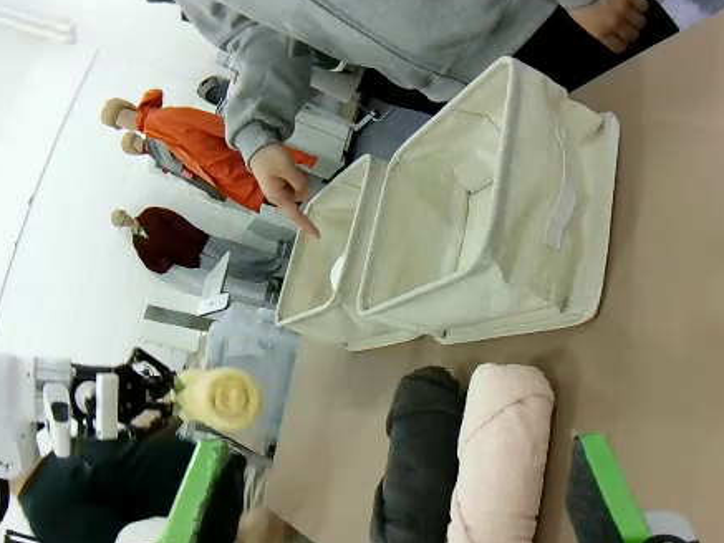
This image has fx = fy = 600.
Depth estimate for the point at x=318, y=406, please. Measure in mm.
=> approx. 1062 mm
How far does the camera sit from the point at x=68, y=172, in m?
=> approx. 4.604 m
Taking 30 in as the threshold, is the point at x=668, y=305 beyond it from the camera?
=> no
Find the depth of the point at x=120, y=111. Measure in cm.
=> approx. 264.5 cm
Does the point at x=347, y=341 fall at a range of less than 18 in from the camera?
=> no
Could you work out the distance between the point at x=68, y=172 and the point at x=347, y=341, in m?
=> approx. 4.494 m
